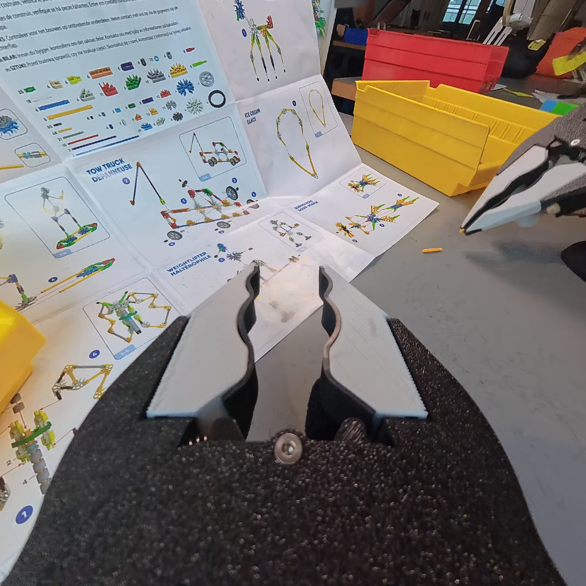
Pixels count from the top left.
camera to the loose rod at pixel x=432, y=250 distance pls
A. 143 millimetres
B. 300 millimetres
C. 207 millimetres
B
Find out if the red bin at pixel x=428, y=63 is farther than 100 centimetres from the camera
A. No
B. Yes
A
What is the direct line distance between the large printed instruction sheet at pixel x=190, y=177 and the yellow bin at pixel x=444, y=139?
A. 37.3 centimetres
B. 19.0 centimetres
A
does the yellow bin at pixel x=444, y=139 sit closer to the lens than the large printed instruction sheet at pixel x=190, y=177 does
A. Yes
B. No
B
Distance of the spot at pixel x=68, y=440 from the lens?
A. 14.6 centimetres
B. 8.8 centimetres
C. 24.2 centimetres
A
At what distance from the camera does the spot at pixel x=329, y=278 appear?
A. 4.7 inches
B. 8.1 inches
A
